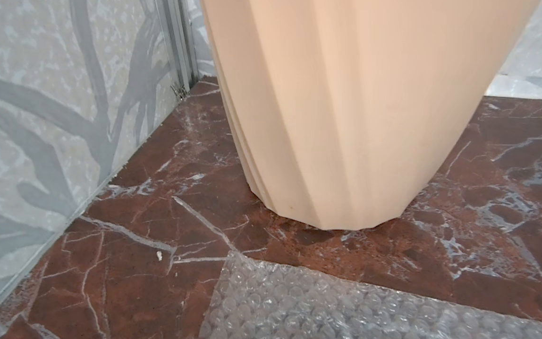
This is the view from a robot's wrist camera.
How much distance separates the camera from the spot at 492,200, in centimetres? 28.0
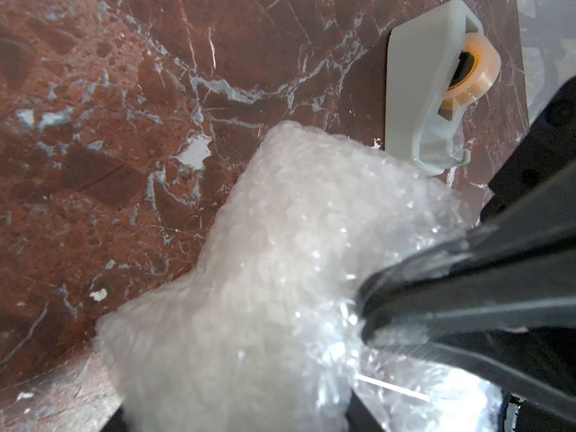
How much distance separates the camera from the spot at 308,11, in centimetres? 19.6
